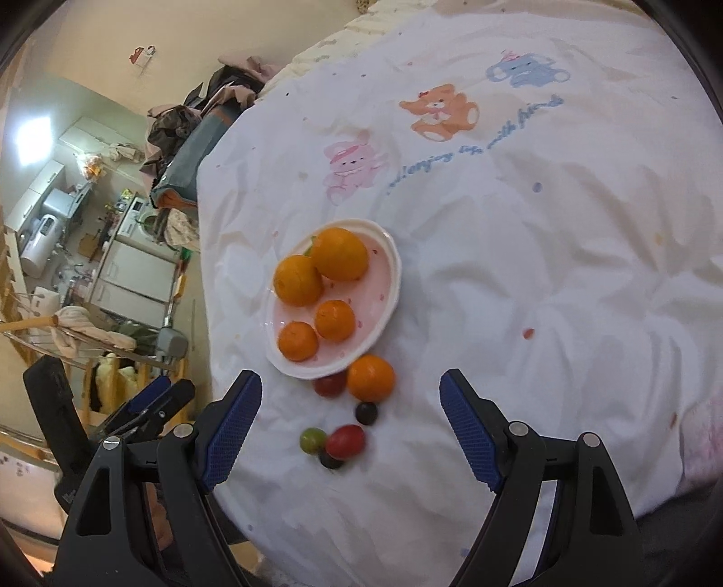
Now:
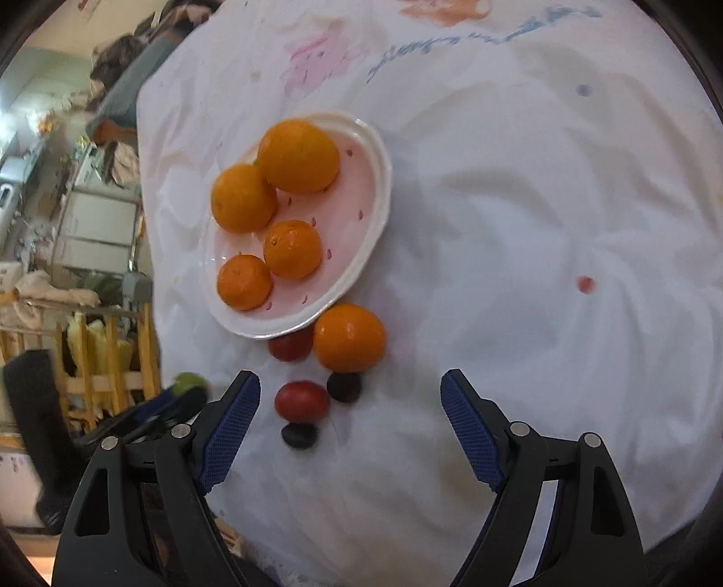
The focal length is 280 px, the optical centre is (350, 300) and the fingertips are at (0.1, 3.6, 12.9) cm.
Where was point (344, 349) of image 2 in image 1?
[367, 384]
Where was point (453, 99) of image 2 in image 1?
[444, 211]
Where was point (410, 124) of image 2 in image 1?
[414, 232]
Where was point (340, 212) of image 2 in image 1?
[367, 295]
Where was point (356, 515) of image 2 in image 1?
[369, 518]
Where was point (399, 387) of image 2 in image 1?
[403, 412]
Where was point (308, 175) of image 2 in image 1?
[347, 269]
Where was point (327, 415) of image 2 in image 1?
[353, 437]
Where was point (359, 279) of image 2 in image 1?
[379, 339]
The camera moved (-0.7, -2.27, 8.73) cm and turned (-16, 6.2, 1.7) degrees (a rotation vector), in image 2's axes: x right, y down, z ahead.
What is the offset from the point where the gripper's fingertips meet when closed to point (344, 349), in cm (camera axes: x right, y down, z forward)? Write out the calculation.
Same point in image 1: (367, 384)
Lens distortion: too large to triangulate
Depth ≈ 15.1 cm
Right of the camera = (x - centre x) * depth / focal length = (344 - 350) * 15.1 / 280 = -0.3 cm
Down from the camera = (y - centre y) * depth / focal length = (349 - 300) * 15.1 / 280 = 2.6 cm
Offset = (right, down, depth) - fingertips = (-0.3, 2.6, 15.1) - (0.1, 3.6, 12.9) = (-0.4, -1.0, 2.2) cm
Is that point where the fingertips would close? no
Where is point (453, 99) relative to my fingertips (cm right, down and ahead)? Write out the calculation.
Same point in image 1: (444, 211)
Lens distortion: too large to triangulate
Depth ≈ 14.4 cm
Right of the camera ≈ 7.0 cm
Down from the camera ≈ -13.7 cm
Offset = (right, down, depth) - fingertips = (7.0, -13.7, 14.4) - (0.1, 3.6, 12.9) = (6.9, -17.3, 1.5) cm
Is that point where the fingertips would close? no
